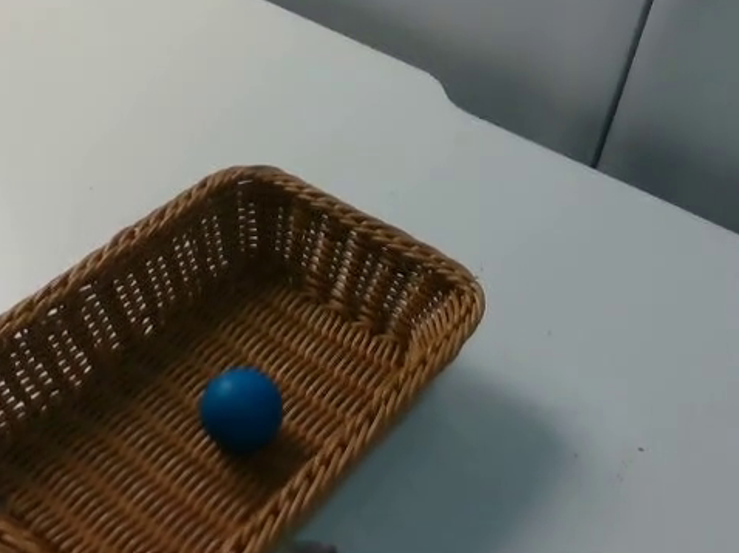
### If a gripper is opened to exactly fit the rectangular woven wicker basket at (x=45, y=436) and then used on the blue ball, would the opening be too narrow or too wide?
Too wide

### Comparing the rectangular woven wicker basket at (x=45, y=436) with the blue ball, is it an error to call the rectangular woven wicker basket at (x=45, y=436) the smaller one?
Yes

### After mirroring the image left-to-right, is the rectangular woven wicker basket at (x=45, y=436) on the right or left side?
Right

